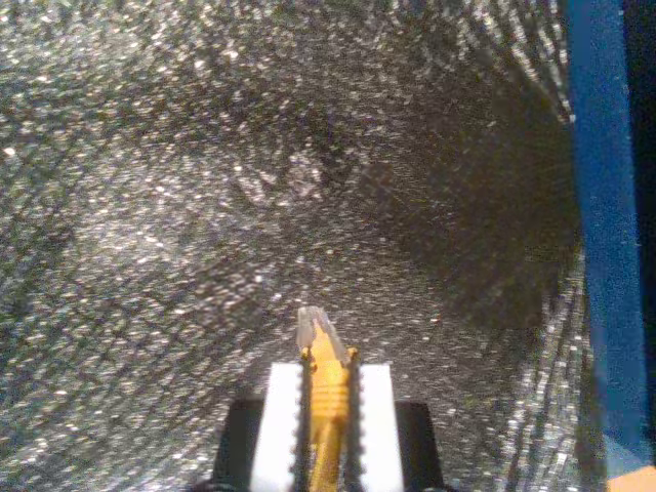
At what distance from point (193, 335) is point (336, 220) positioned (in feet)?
0.248

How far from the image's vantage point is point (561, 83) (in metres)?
0.306

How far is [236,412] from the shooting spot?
21.4cm

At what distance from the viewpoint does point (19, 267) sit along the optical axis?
22.4 centimetres

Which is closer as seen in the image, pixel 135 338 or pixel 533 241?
pixel 135 338

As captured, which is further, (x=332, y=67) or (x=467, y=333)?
(x=467, y=333)

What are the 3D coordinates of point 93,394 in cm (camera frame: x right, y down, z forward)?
(-9.0, 5.6, 23.4)

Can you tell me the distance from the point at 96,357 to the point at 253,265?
0.068 meters

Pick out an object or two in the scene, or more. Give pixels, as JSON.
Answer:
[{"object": "cable", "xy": [326, 401]}]

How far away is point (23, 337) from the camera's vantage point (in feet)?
0.737

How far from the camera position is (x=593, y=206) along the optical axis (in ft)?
1.214

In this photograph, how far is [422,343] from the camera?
282mm

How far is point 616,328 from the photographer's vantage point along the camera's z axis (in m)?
0.381

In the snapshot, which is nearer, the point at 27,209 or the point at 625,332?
the point at 27,209

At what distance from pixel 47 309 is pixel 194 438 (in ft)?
0.244

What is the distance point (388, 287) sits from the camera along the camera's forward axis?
276 millimetres

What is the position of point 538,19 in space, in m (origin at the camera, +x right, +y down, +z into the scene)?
(0.096, -0.106, 0.299)

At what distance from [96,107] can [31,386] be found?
0.104 meters
